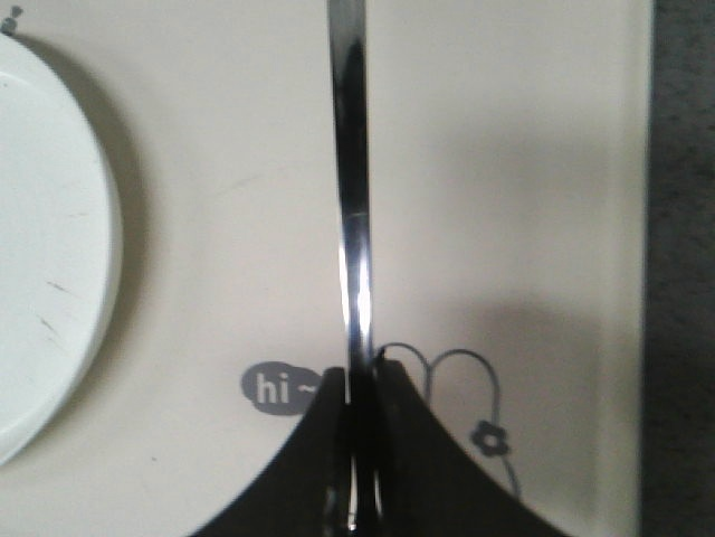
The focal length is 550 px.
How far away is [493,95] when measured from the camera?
19.5cm

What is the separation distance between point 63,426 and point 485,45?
210 mm

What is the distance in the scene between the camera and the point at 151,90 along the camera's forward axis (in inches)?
8.63

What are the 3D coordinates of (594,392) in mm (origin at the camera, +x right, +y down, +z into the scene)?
(77, 44, 177)

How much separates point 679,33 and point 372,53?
4.13 inches

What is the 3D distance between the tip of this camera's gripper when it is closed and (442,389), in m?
0.08

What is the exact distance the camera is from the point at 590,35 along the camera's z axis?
19.1cm

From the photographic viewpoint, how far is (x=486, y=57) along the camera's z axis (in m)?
0.20

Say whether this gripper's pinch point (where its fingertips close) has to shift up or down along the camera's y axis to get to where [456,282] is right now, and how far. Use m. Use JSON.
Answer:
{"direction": "up", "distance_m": 0.023}

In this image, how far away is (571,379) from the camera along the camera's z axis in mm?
179

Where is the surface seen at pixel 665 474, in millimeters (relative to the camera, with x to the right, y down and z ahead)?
(97, 68, 172)

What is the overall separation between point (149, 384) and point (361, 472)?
127mm

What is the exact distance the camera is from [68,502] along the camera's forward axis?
206 mm

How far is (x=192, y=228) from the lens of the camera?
210mm

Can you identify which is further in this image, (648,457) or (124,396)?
(124,396)

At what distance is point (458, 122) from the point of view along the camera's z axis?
0.20 meters

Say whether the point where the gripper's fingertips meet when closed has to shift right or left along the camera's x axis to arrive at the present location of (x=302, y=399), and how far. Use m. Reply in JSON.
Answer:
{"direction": "left", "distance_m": 0.021}

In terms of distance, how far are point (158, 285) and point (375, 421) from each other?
0.14m

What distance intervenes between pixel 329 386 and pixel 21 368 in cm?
16.2

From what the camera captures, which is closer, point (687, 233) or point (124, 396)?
point (687, 233)

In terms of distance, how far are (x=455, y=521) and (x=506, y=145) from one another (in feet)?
0.50

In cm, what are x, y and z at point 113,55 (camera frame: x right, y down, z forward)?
(-9.7, -8.1, 22.4)

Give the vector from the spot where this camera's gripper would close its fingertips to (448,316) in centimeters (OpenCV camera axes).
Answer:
(3.0, -1.1, 7.3)

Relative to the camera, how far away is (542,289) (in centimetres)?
18.5
